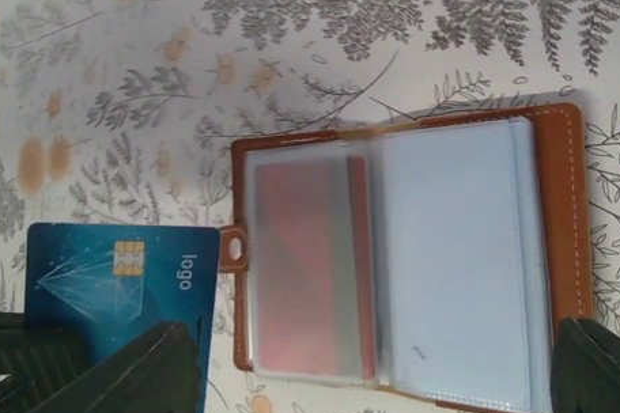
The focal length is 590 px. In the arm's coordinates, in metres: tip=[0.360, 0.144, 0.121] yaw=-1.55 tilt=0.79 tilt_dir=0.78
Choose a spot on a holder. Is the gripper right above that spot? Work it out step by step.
Holder: at (570, 207)
Spot straight below the gripper: (583, 279)
Error right in the image ~ -0.003 m
Error up in the image ~ 0.022 m
Image right, in the arm's axes = (cos(yaw), sin(yaw)) = (cos(-1.55), sin(-1.55)) = (0.021, -1.000)
Image up, in the arm's axes = (-sin(yaw), cos(yaw)) = (1.000, 0.021)
Move = error right * image right + error up * image up = -0.003 * (0.021, -1.000) + 0.022 * (1.000, 0.021) = (0.022, 0.003) m
New position = tip + move = (0.360, 0.144) + (0.022, 0.003) = (0.382, 0.147) m
Length of the move = sqrt(0.022**2 + 0.003**2) = 0.022 m
Lined up (within 0.02 m)? 0.022 >= 0.02, so no
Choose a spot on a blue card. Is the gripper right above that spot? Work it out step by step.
Blue card: at (118, 283)
Spot straight below the gripper: (583, 279)
Error right in the image ~ -0.107 m
Error up in the image ~ 0.001 m
Image right, in the arm's axes = (cos(yaw), sin(yaw)) = (cos(-1.55), sin(-1.55)) = (0.021, -1.000)
Image up, in the arm's axes = (-sin(yaw), cos(yaw)) = (1.000, 0.021)
Move = error right * image right + error up * image up = -0.107 * (0.021, -1.000) + 0.001 * (1.000, 0.021) = (-0.001, 0.107) m
New position = tip + move = (0.360, 0.144) + (-0.001, 0.107) = (0.359, 0.251) m
Length of the move = sqrt((-0.001)**2 + 0.107**2) = 0.107 m
Lined up (within 0.02 m)? 0.107 >= 0.02, so no
